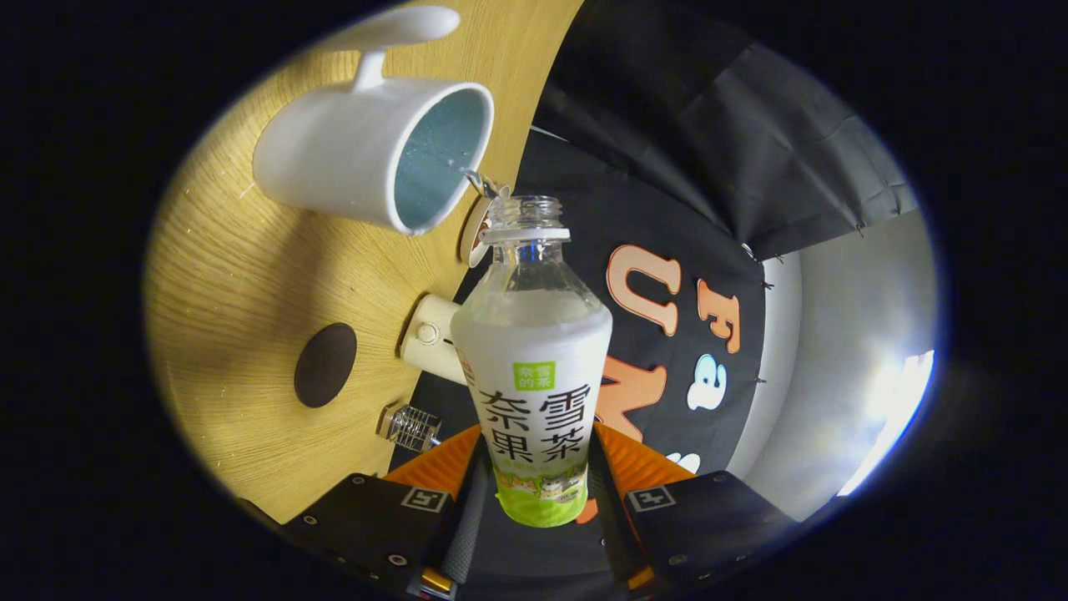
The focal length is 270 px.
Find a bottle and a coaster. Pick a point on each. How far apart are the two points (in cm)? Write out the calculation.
Bottle: pixel (534, 367), depth ≈ 8.0 cm
Coaster: pixel (325, 365), depth ≈ 18.3 cm
Difference across the image ≈ 19.2 cm
Depth difference = 18.3 − 8.0 = 10.3 cm
Total distance = √(difference across the image² + depth difference²) = √(19.2² + 10.3²) = 21.8 cm
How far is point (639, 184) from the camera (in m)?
0.917
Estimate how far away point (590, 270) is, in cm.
75.5
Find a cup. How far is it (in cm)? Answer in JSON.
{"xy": [375, 150], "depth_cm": 4.0}
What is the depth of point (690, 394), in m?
0.754
